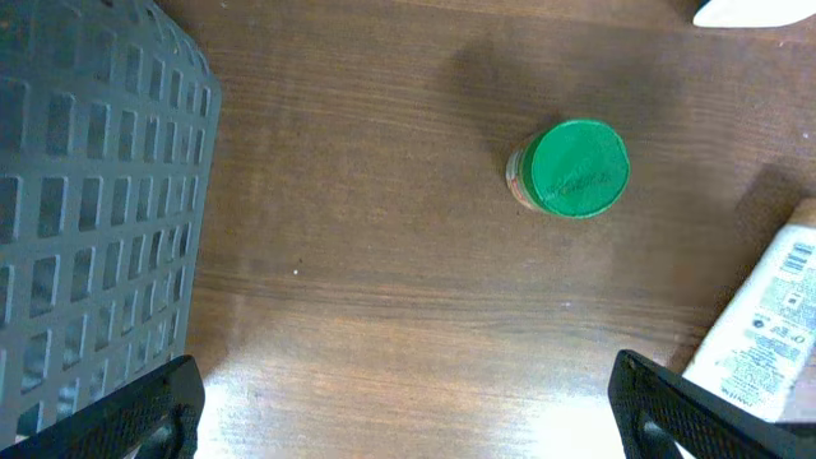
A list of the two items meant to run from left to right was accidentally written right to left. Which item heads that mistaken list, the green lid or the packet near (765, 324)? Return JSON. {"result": "the packet"}
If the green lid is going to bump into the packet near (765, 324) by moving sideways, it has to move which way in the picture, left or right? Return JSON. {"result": "right"}
